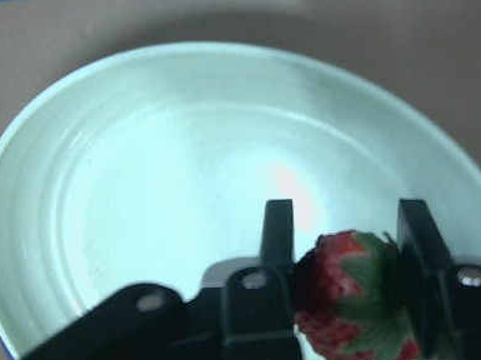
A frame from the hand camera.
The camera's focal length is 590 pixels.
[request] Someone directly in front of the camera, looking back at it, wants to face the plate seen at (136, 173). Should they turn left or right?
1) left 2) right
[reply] 2
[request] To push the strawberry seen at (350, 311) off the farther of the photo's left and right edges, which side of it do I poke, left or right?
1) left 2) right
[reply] 2
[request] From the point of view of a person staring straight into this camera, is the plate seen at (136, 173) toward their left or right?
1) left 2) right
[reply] 2
